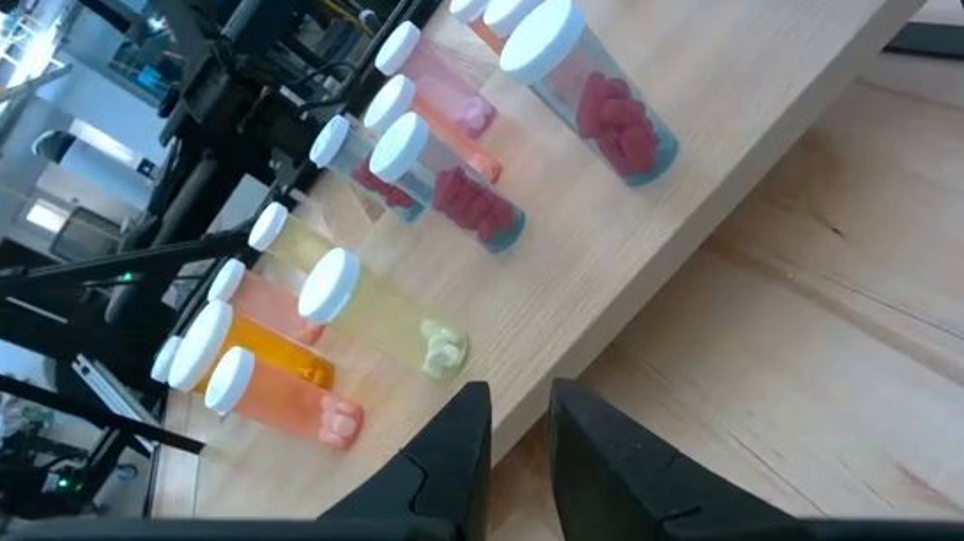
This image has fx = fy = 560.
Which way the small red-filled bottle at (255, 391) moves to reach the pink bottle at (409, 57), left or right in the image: right.
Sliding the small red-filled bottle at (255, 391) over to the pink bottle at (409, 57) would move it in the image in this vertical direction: up.
